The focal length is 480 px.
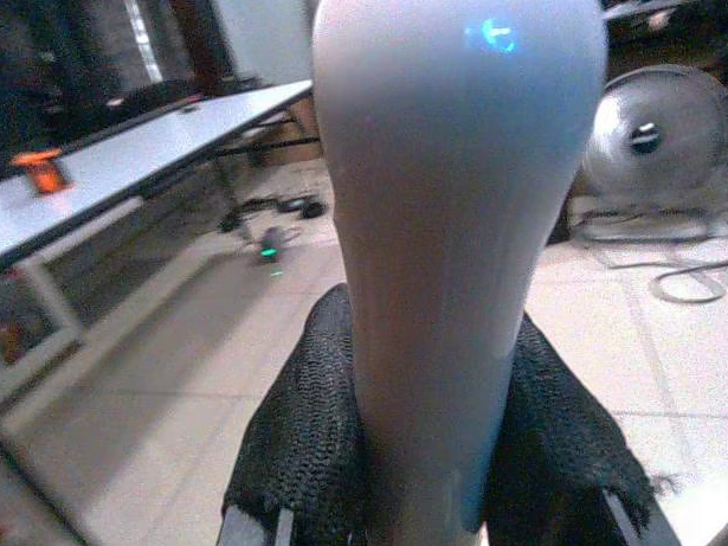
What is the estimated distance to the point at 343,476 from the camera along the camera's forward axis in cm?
5.7

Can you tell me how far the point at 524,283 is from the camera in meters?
0.054

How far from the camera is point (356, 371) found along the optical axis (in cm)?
6.2

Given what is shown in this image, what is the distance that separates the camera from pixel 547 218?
0.057 metres

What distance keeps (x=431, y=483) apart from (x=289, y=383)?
0.075ft

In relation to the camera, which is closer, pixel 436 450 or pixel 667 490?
pixel 436 450

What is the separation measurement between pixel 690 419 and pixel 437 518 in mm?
1082

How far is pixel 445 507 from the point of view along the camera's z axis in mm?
66

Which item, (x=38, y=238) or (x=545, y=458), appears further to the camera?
(x=38, y=238)

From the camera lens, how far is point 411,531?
0.069 m

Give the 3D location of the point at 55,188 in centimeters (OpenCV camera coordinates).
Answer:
(-64.5, -17.6, 101.7)

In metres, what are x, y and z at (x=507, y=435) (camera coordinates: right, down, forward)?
(0.019, 0.021, 0.063)

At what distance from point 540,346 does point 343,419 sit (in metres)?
0.030

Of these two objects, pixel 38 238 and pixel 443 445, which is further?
pixel 38 238

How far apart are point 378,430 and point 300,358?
0.016 metres

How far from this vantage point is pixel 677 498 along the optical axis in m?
0.807

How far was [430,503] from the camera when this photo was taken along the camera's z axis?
6.5 centimetres

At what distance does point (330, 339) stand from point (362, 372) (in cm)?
1.0

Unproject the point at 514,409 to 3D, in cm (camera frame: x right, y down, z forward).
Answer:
(2.0, 1.8, 6.3)

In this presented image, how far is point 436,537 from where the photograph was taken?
0.227 feet

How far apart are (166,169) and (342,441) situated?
3.411 ft
